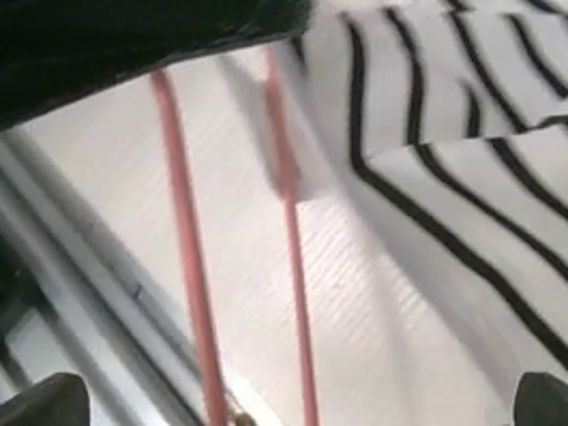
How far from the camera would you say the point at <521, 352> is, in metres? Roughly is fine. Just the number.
0.25
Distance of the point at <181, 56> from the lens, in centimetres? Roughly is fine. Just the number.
17
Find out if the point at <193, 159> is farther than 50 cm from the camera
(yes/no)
No.
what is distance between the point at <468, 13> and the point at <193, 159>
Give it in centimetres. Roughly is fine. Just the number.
14
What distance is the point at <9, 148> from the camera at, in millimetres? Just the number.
439
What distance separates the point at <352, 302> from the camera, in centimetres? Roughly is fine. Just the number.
32
